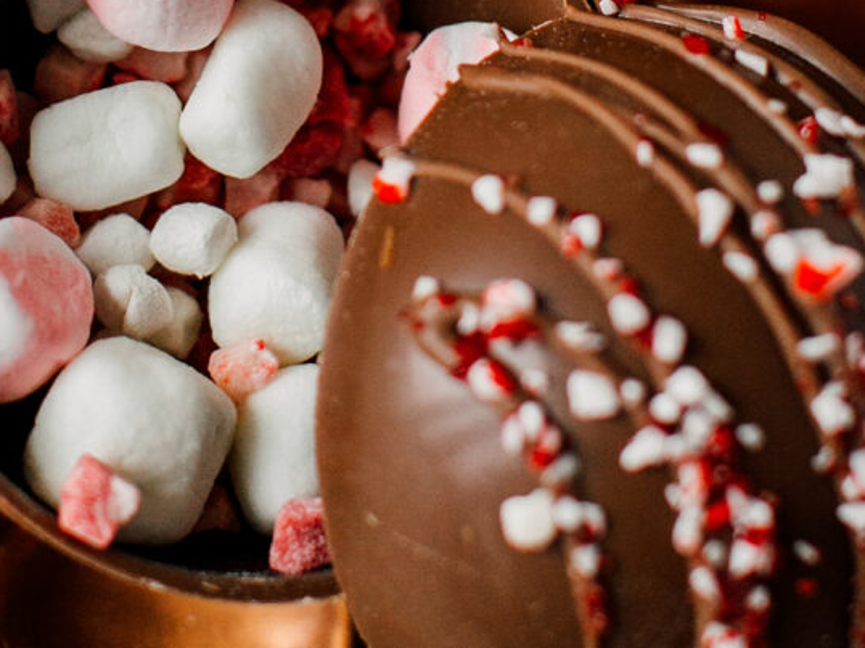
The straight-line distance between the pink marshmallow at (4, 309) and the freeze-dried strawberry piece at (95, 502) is 2 centimeters.
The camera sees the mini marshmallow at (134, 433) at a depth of 16 centimeters.
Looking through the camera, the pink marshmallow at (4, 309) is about 16 centimeters away.
